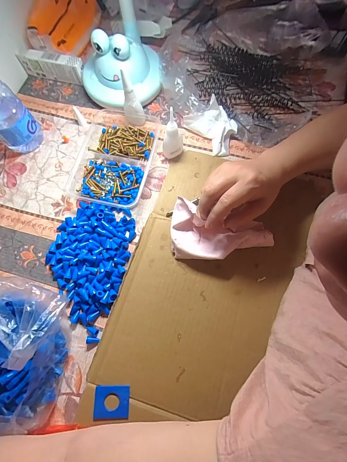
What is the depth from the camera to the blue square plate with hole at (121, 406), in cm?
27.8
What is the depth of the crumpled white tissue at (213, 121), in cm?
38.0
